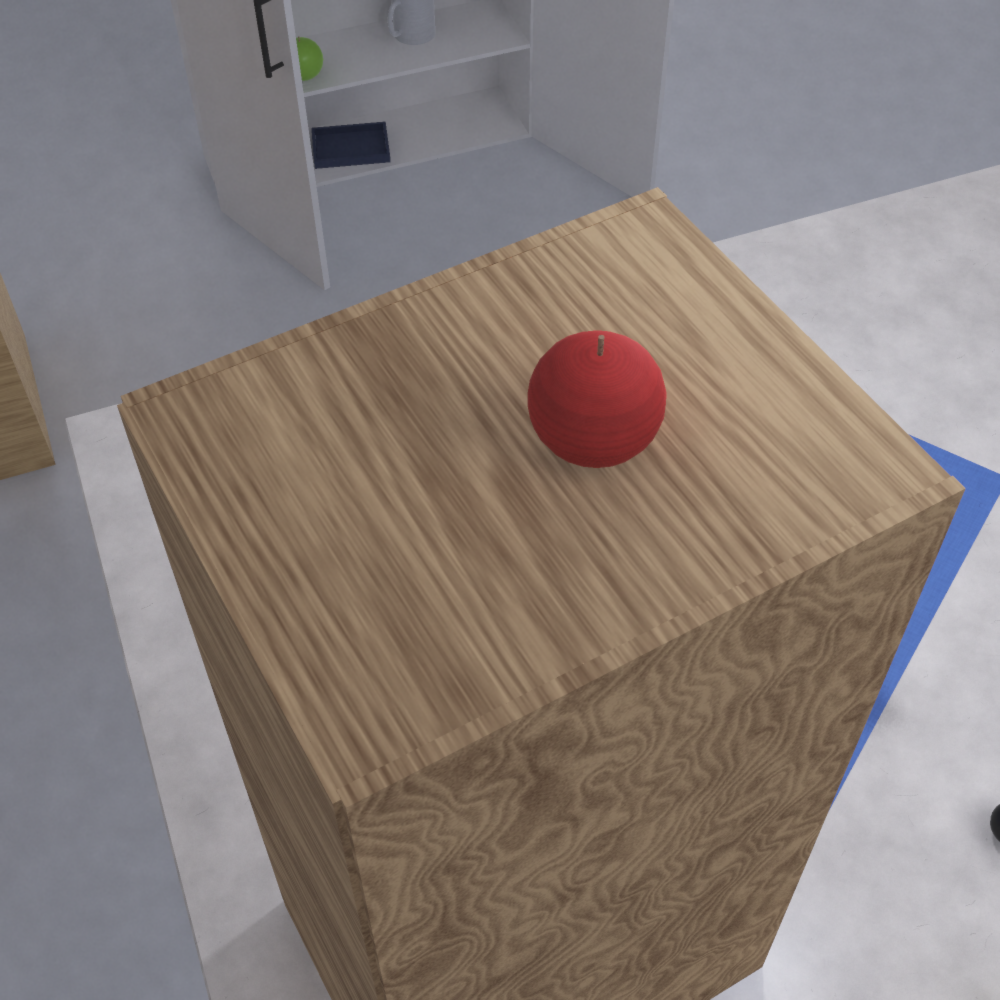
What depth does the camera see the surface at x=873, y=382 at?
1.47 m.
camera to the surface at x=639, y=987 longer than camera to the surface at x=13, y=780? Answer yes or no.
No.
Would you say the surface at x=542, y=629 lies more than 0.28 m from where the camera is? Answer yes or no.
Yes.
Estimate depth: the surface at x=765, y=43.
3.13 m.
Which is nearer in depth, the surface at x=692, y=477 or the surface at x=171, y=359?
The surface at x=692, y=477.
